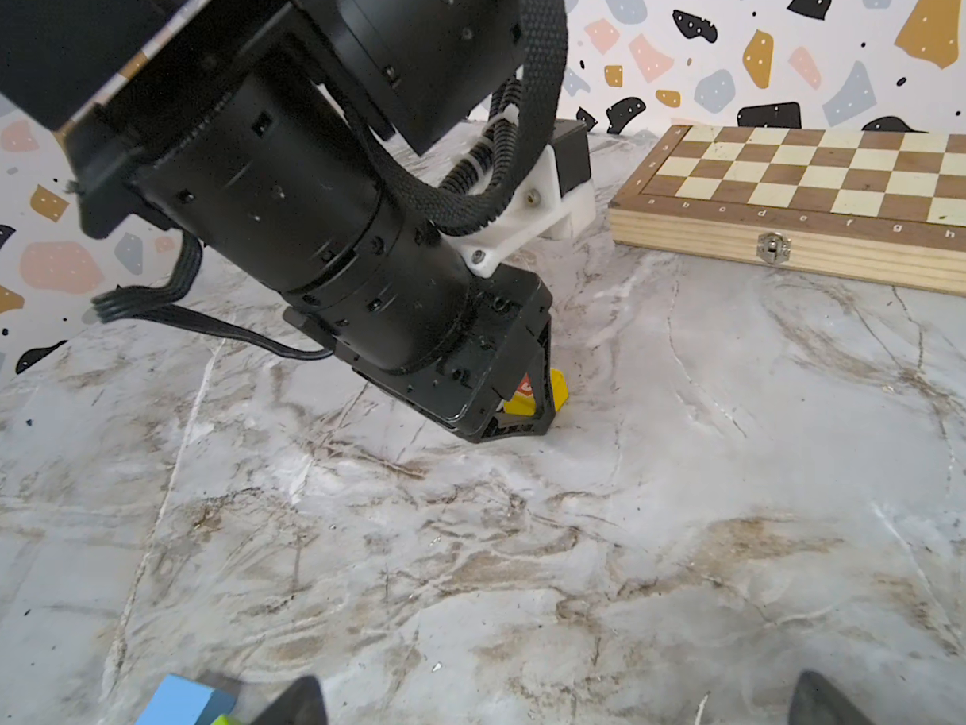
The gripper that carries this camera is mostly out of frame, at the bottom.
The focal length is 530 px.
Prompt: Relative to my fingertips, how far to the side is the blue block? Reply in plain English.
Response: The side-to-side move that centers the gripper on the blue block is 16.2 cm left.

Prompt: in the cam frame, jaws up or down toward the blue block
Reply in plain English.
Response: In the wrist camera frame, the gripper points at the blue block by going down.

Prompt: How far is it, along the gripper's heading, from the fingertips to the blue block? Reply in plain English.
Response: Counting only the direction the gripper points, the blue block is ahead of the jaw tips by 8.7 cm.

